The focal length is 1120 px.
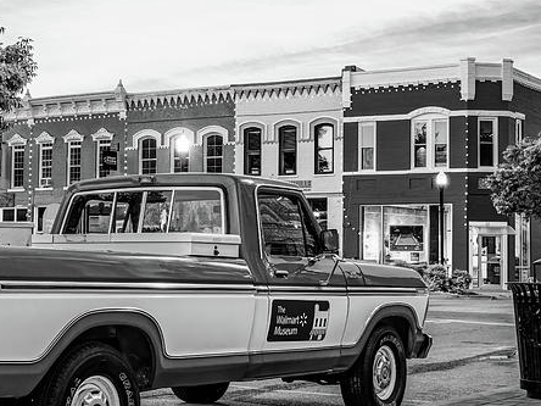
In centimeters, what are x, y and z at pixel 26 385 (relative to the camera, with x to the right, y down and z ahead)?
(-144, 108, 660)

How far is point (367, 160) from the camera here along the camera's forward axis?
146 ft

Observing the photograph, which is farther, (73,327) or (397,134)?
(397,134)

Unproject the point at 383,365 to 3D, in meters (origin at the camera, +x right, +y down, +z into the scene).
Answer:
(1.02, 1.46, 10.32)

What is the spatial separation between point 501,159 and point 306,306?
34.5 meters

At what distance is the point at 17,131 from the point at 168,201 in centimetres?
4393

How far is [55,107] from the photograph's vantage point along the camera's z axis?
166ft

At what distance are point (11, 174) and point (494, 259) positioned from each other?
22404 mm

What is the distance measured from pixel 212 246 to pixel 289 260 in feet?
2.64

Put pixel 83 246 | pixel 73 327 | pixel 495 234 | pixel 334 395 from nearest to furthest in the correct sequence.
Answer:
pixel 73 327
pixel 83 246
pixel 334 395
pixel 495 234

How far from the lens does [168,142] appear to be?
48.0 m

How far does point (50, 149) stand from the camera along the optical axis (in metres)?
50.7

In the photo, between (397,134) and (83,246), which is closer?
(83,246)

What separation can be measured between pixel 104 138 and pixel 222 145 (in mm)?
5761

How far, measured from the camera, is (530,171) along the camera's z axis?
127 feet

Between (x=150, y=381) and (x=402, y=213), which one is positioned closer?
(x=150, y=381)

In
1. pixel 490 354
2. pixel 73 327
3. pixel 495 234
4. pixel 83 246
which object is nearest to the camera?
pixel 73 327

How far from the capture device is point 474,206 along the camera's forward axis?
42.6 metres

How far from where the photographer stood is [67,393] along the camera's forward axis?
6896 millimetres

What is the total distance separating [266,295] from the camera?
8.65 m

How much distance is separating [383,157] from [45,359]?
125 ft

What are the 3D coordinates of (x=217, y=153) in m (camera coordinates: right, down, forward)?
(-2.25, -2.12, 47.44)

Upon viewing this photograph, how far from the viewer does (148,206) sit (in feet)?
29.7
